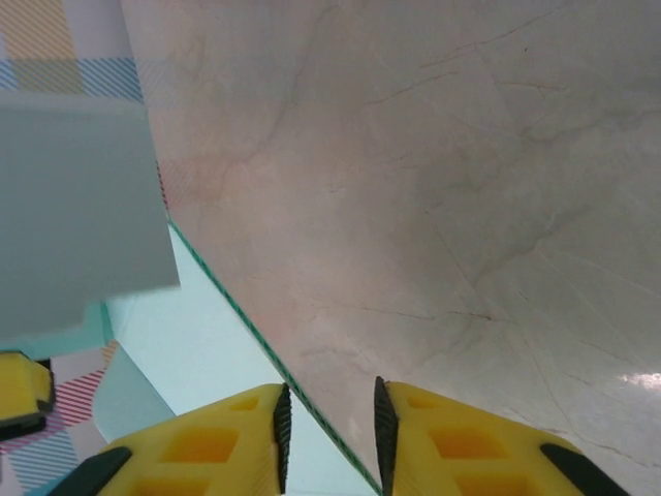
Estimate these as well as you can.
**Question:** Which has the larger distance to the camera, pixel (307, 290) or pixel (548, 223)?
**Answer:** pixel (307, 290)

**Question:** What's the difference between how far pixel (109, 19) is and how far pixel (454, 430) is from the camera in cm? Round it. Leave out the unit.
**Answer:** 59

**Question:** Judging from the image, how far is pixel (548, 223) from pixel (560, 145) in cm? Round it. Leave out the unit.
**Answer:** 3

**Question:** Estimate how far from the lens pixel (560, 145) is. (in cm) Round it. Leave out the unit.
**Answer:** 14

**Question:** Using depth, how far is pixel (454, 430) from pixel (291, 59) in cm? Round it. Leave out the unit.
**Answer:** 26

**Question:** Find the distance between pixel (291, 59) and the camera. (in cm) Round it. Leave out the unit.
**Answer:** 27

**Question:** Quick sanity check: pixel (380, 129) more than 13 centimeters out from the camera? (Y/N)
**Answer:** Y

